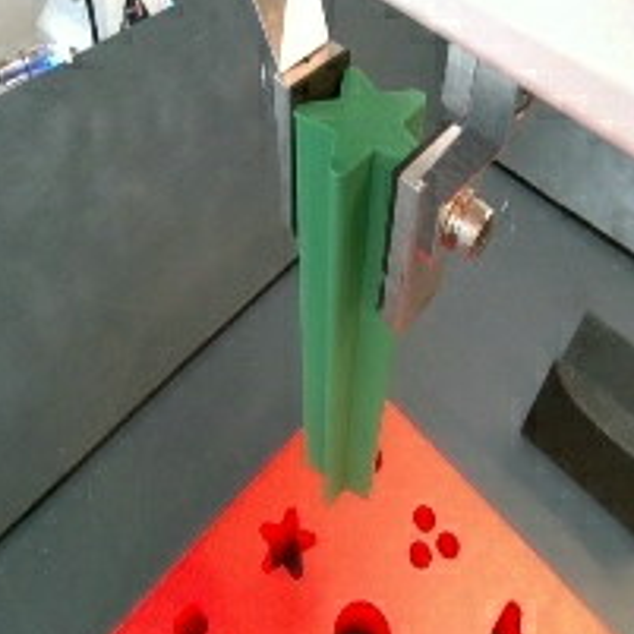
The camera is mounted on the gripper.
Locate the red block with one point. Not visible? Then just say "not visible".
x=231, y=622
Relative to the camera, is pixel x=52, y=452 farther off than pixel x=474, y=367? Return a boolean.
false
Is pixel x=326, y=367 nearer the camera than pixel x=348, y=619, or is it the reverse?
pixel x=326, y=367
